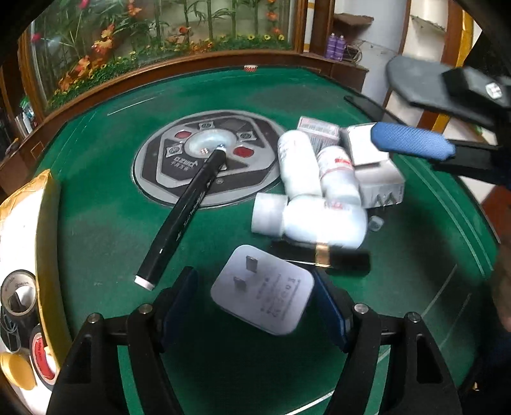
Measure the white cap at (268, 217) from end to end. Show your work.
Physical span ≈ 2.8 cm
Edge pixels: (266, 235), (271, 194)
Span in the image = √((271 − 266)² + (235 − 194)²) = 41 px
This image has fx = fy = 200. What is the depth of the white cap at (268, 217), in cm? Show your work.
Depth = focal length × physical span ÷ span in the image = 200 × 2.8 ÷ 41 = 13.7 cm
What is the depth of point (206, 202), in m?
0.164
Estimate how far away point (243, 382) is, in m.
0.085
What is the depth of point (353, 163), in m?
0.153
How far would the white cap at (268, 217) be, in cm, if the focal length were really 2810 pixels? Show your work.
Depth = focal length × physical span ÷ span in the image = 2810 × 2.8 ÷ 41 = 191.9 cm
